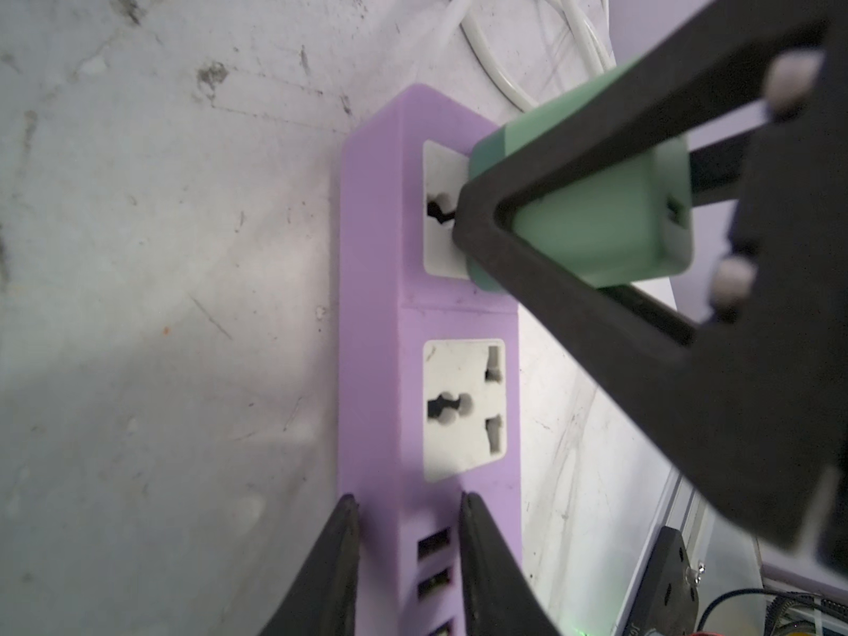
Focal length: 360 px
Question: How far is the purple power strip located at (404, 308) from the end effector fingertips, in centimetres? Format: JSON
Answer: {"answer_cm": 5.2}

